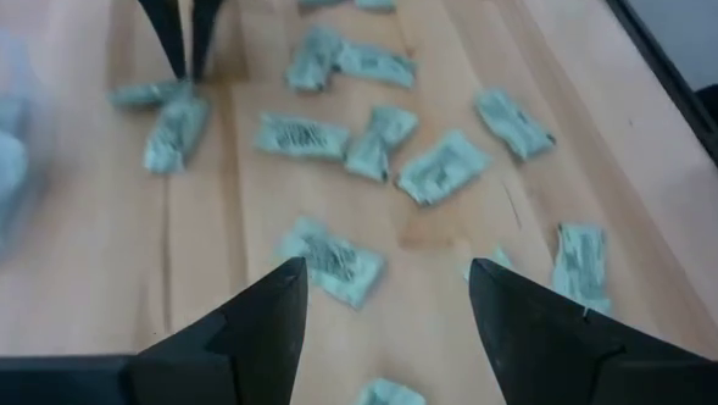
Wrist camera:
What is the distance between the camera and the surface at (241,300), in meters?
0.078 meters from the camera.

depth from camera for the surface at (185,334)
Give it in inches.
Depth: 2.5 inches.

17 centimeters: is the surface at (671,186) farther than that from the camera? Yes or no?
yes

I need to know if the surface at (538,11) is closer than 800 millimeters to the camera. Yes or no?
yes

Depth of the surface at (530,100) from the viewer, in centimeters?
The camera is 28.6 centimeters from the surface at (530,100).

